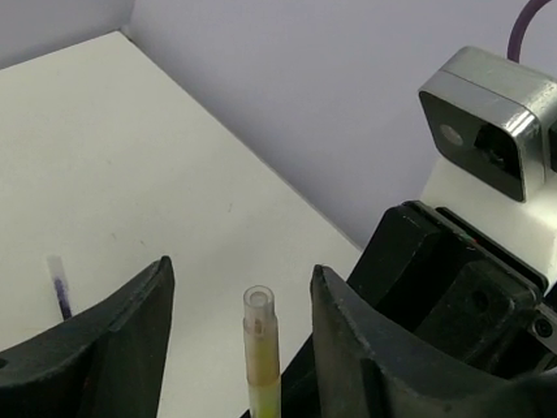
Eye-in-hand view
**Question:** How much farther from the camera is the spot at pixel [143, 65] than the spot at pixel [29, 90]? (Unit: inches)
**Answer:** 5.3 in

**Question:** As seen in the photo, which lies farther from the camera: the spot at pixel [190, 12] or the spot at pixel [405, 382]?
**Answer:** the spot at pixel [190, 12]

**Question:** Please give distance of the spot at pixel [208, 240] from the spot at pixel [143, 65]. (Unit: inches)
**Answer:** 13.3 in

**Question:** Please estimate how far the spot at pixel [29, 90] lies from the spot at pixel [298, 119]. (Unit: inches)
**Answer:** 15.7 in

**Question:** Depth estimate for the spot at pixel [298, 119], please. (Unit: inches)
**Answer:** 31.9 in

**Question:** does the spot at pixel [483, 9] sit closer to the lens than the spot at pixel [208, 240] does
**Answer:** yes

